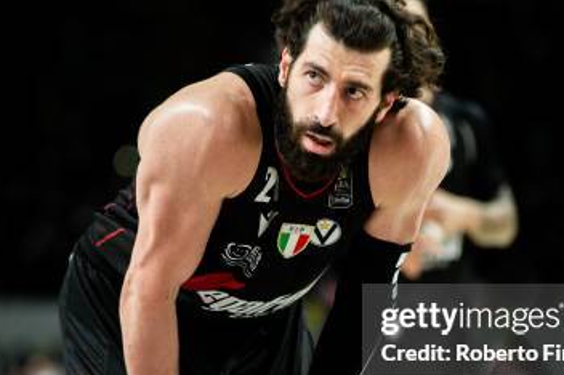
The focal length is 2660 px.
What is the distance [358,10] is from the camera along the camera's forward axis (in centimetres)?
544

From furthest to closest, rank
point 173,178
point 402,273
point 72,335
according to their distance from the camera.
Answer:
point 402,273, point 72,335, point 173,178

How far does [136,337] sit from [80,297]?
0.98m

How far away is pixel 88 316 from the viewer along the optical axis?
638 cm

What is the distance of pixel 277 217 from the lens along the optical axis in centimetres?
566

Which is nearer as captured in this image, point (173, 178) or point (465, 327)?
point (173, 178)

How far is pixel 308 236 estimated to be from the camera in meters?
5.78

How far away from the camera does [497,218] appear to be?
9.28 metres

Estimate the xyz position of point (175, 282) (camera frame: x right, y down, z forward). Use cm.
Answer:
(-22, 20, 547)

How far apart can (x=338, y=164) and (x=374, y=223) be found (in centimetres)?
47

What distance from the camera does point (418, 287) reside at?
897 centimetres

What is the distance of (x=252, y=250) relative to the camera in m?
5.76

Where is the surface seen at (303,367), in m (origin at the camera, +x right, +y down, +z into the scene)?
(0.05, 0.44, 6.53)

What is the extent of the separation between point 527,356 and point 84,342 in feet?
16.3

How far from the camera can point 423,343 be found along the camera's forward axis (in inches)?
354

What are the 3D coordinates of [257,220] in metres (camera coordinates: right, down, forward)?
(-0.05, 0.07, 5.66)

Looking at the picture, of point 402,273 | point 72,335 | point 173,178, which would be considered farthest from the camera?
point 402,273

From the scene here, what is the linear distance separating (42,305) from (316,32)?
17834 millimetres

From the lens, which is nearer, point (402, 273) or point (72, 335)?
point (72, 335)

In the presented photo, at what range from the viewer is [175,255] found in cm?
541

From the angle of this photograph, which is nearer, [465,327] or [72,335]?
[72,335]

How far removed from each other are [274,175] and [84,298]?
1025 millimetres

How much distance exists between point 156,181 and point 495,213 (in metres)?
4.05
